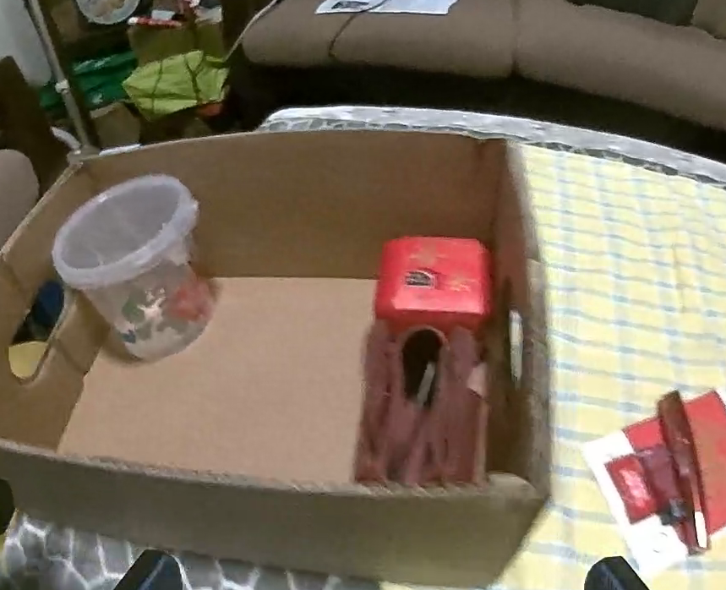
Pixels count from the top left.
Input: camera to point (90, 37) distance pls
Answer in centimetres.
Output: 138 cm
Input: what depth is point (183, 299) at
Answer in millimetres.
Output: 371 mm
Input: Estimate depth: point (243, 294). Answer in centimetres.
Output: 43 cm
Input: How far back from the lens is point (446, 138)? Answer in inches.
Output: 13 in
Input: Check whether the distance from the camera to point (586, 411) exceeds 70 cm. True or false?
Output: false
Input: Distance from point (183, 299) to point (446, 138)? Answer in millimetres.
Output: 218 mm
